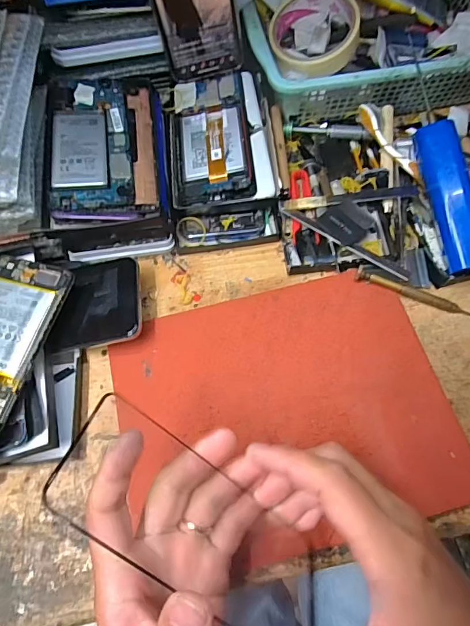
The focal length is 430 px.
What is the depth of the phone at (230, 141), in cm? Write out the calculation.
Opposite edges: (216, 77), (216, 202)
Physical size across the line of sight ≈ 12.4 cm
Size in the image = 202 - 77 = 125 px
Distance from the camera = focal length * physical size / size in the image = 430 * 12.4 / 125 = 42.7 cm
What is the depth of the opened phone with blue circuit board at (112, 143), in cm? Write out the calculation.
Opposite edges: (105, 80), (105, 221)
Physical size across the line of sight ≈ 12.9 cm
Size in the image = 221 - 80 = 141 px
Distance from the camera = focal length * physical size / size in the image = 430 * 12.9 / 141 = 39.3 cm
